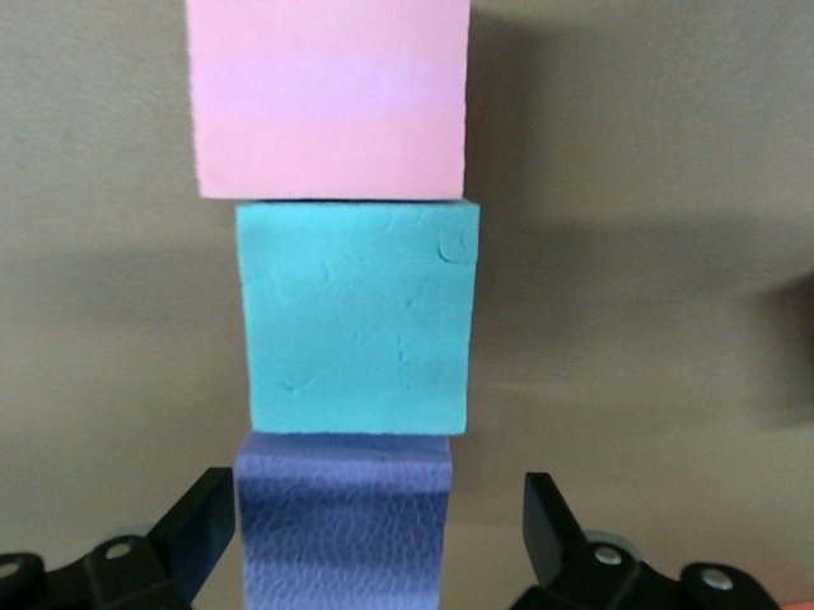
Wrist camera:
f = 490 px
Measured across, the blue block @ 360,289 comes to 5.7 cm.
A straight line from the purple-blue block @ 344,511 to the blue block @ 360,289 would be 6.5 cm long.
